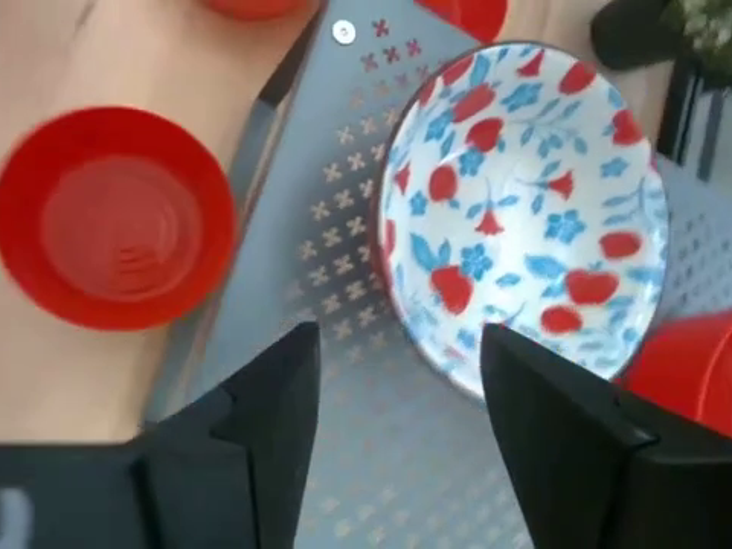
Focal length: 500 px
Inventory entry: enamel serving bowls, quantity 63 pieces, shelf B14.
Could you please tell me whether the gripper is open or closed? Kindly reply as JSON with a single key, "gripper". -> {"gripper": "open"}
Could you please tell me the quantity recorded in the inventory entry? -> The recorded quantity is 63 pieces.
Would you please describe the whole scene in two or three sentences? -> A white bowl with a red and blue floral and fruit-like pattern sits on a grey surface perforated with small cross-shaped holes. Several plain red bowls or containers are around it, including one on the pale wood-coloured surface to the left. Two dark gripper fingers reach in from the bottom, and part of a dark pot with a plant shows at the top right.
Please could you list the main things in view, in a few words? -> Patterned bowl, red bowls or containers, perforated grey surface, potted plant, gripper fingers.
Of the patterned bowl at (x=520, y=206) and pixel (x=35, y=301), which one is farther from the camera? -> Pixel (x=35, y=301)
